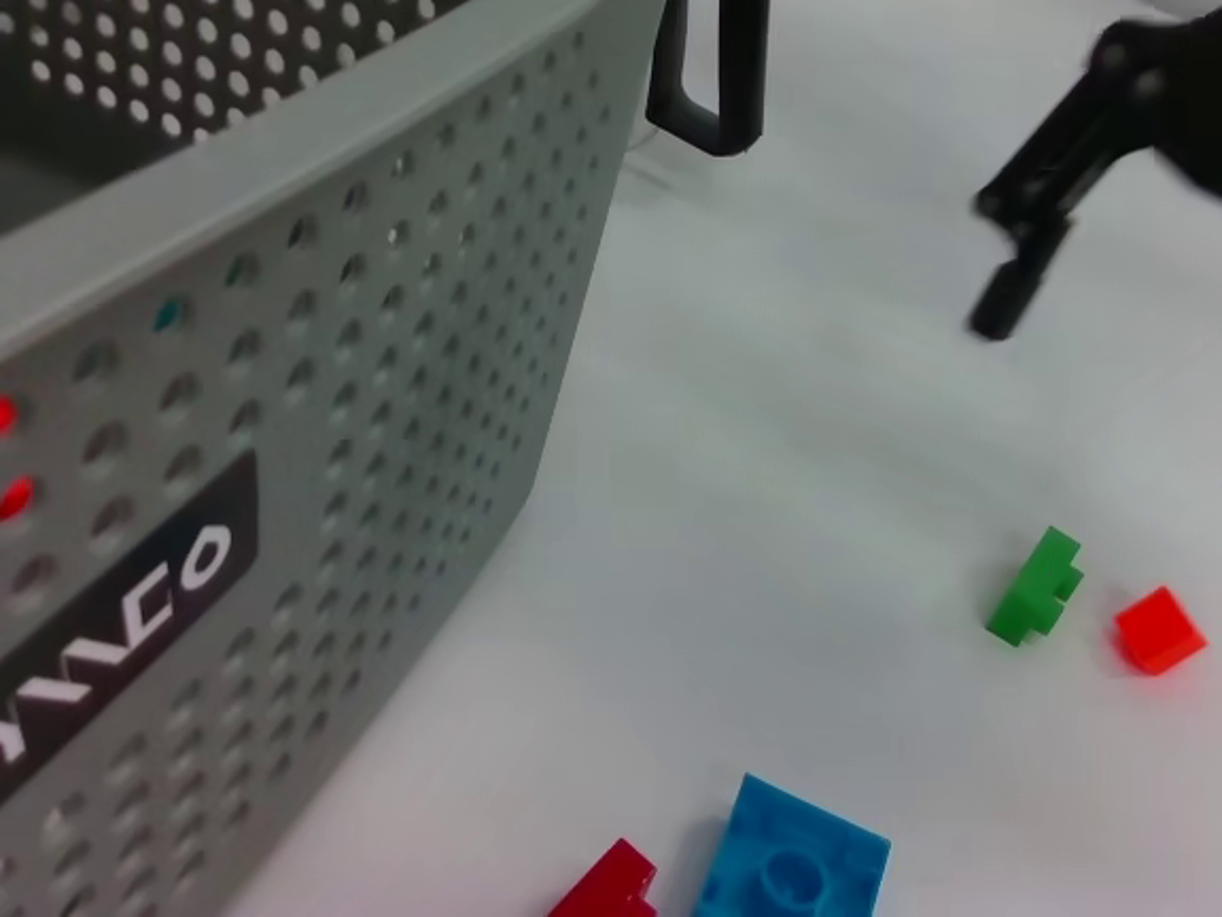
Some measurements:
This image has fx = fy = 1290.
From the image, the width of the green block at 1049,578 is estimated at 1.4 cm.
